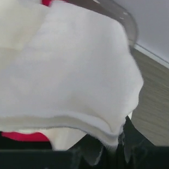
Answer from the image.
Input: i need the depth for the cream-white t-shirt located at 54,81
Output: The scene depth at the cream-white t-shirt located at 54,81 is 17.4 cm.
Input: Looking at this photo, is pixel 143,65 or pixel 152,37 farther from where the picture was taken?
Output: Checking pixel 143,65 against pixel 152,37, the farther from the camera turns out to be pixel 143,65.
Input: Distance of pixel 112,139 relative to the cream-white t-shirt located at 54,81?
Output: The vector from the cream-white t-shirt located at 54,81 to pixel 112,139 has a length of 9.3 cm.
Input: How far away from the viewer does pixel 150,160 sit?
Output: The camera is separated from pixel 150,160 by 3.2 cm.
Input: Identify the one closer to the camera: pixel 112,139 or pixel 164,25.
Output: In the depth comparison of pixel 112,139 and pixel 164,25, the closer one is pixel 112,139.
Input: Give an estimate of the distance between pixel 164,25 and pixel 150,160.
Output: The 3D distance between pixel 164,25 and pixel 150,160 comes to 35.2 cm.
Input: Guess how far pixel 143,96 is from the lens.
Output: Measured from the camera, pixel 143,96 is 45.0 cm away.
